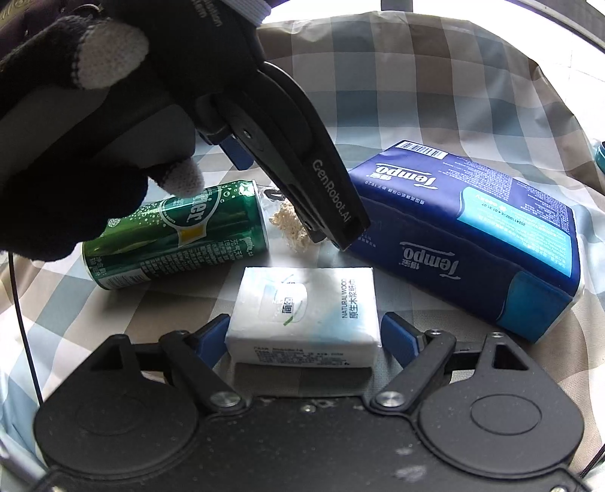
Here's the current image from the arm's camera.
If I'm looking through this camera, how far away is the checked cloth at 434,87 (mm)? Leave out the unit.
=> 350
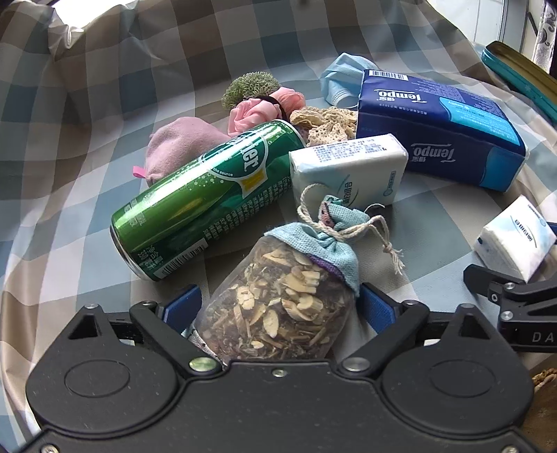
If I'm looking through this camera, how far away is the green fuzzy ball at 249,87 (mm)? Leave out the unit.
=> 230
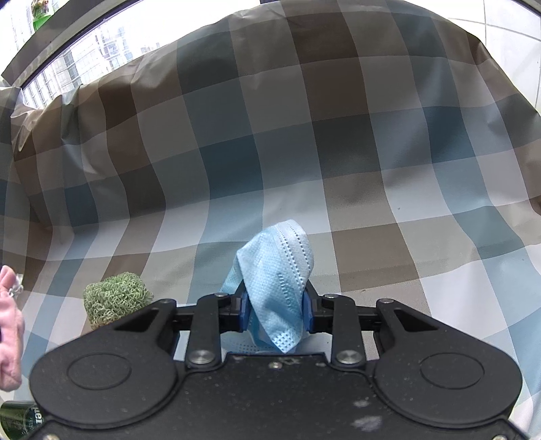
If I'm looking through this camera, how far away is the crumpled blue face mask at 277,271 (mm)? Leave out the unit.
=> 111
